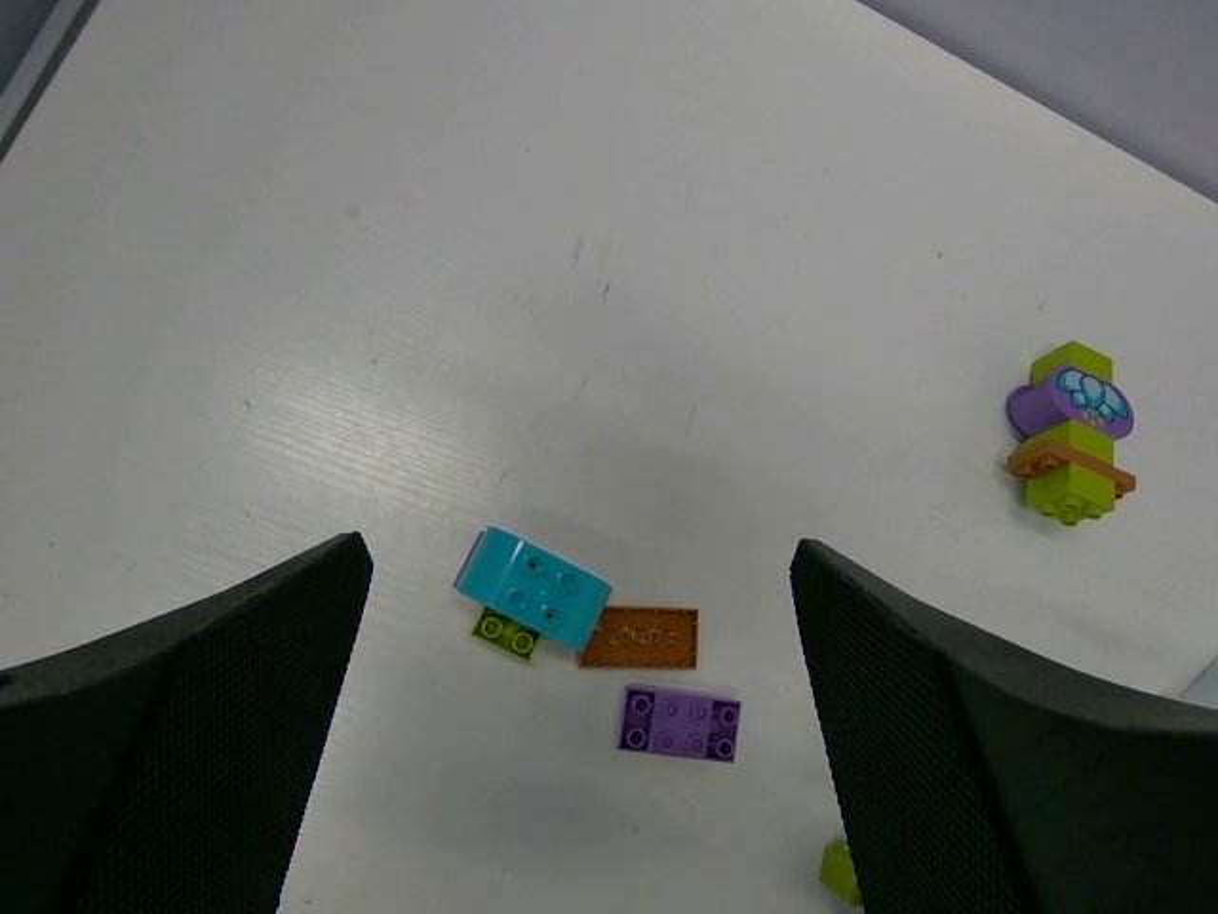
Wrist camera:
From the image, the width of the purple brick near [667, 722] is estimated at 32 millimetres.
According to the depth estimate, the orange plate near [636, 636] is 393 millimetres from the camera.
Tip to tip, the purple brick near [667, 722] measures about 60 millimetres.
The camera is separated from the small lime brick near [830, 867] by 398 millimetres.
